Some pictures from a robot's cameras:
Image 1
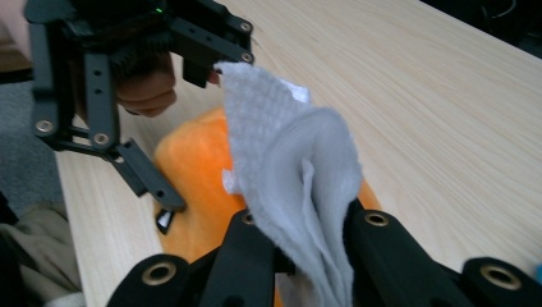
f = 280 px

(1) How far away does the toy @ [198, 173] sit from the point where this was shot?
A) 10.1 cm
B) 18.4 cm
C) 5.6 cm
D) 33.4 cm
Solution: A
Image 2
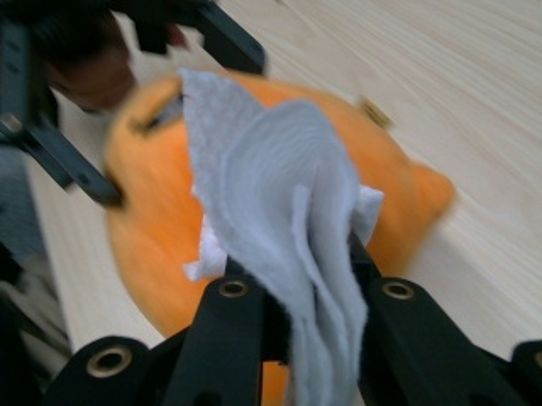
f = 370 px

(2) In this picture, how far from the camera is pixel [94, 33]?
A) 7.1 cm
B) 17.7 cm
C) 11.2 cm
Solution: B
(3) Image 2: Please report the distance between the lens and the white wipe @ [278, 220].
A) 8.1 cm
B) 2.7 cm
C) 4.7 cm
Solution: A
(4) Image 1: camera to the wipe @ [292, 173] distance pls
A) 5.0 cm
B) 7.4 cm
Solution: B
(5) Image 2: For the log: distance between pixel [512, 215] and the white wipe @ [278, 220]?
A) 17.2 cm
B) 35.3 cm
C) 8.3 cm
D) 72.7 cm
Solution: A
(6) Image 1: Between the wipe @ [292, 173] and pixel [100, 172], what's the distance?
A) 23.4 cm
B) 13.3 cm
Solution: A
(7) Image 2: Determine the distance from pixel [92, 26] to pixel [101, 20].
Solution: 0.6 cm.
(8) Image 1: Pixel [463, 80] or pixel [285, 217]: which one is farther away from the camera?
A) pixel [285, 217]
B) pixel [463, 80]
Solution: B
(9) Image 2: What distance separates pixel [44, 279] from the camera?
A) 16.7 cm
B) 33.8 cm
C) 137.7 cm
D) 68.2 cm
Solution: B
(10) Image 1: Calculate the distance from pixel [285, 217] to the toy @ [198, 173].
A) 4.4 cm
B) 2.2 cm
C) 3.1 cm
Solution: A
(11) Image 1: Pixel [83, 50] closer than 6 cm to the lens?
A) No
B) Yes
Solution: A
